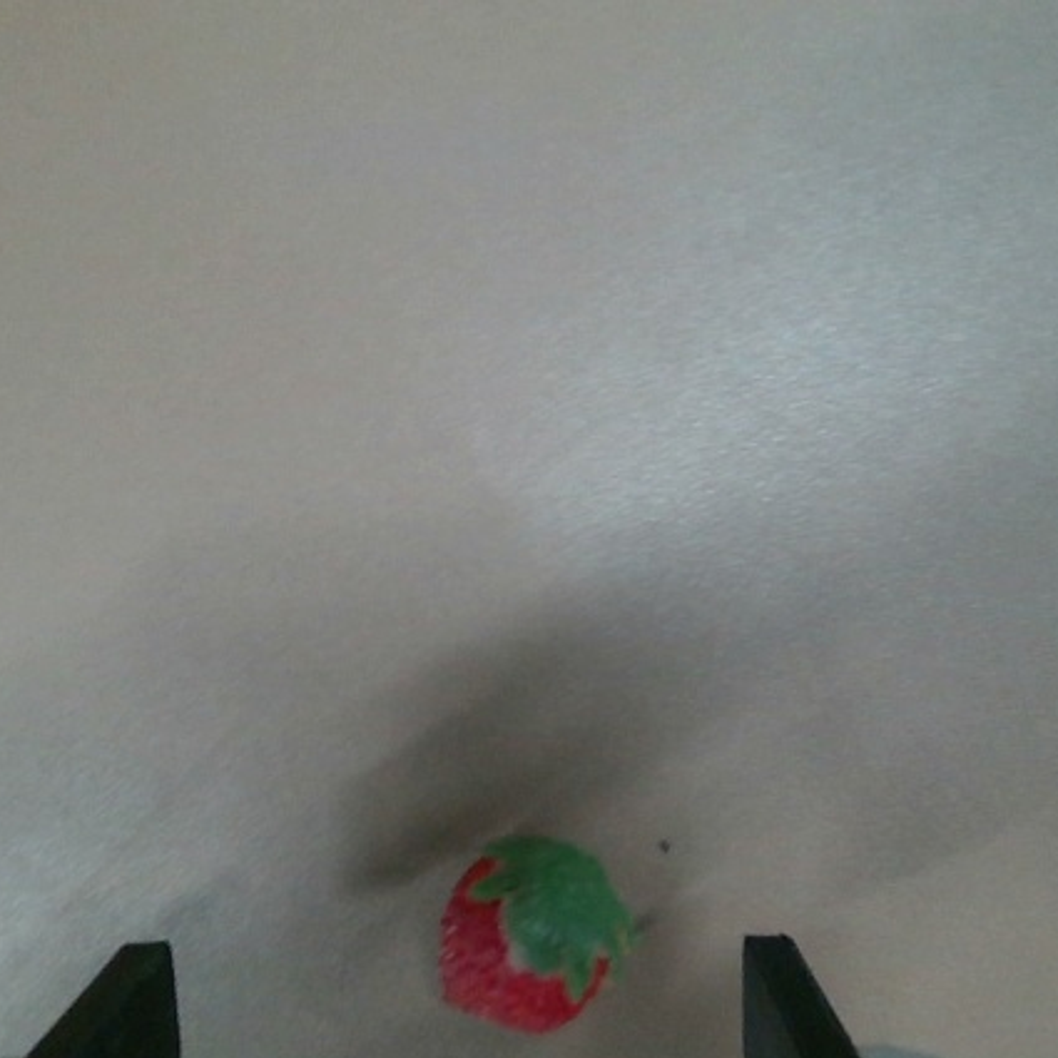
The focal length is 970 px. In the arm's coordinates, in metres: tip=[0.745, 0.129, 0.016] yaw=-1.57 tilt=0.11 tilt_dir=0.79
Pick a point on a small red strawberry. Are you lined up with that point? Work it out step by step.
Small red strawberry: pixel (536, 927)
Where the gripper would land: (460, 952)
Gap right in the image: about 0.013 m
Gap up in the image: about 0.006 m
Image right, in the arm's axes = (cos(yaw), sin(yaw)) = (cos(-1.57), sin(-1.57)) = (0.001, -1.000)
Image up, in the arm's axes = (-sin(yaw), cos(yaw)) = (1.000, 0.001)
Move = gap right * image right + gap up * image up = 0.013 * (0.001, -1.000) + 0.006 * (1.000, 0.001) = (0.006, -0.013) m
Goal = tip + move = (0.745, 0.129) + (0.006, -0.013) = (0.751, 0.116) m
Length of the move = sqrt(0.006^2 + (-0.013)^2) = 0.014 m
Lined up (within 0.02 m)? 0.014 < 0.02, so yes
